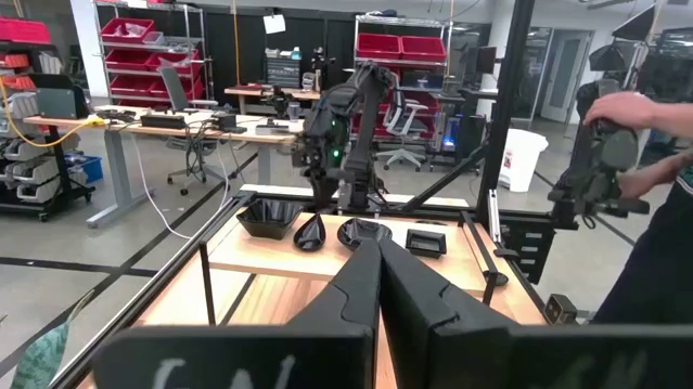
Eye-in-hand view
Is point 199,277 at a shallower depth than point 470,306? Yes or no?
no
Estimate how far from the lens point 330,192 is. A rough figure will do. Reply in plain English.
The depth of point 330,192 is 79 cm.
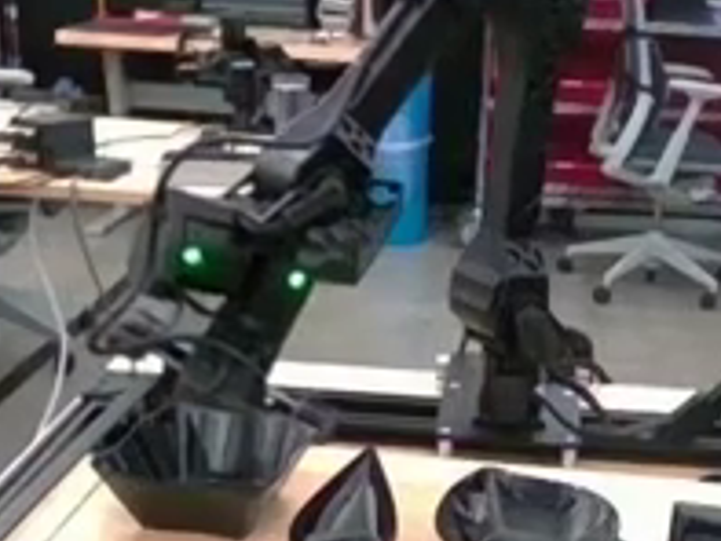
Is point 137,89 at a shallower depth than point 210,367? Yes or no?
no
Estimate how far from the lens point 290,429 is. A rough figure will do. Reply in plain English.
The depth of point 290,429 is 61 cm.
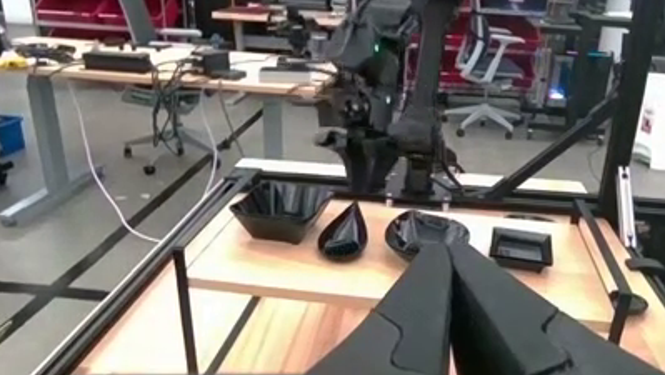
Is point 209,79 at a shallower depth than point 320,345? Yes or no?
no
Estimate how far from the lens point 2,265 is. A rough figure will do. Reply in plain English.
The depth of point 2,265 is 245 cm.
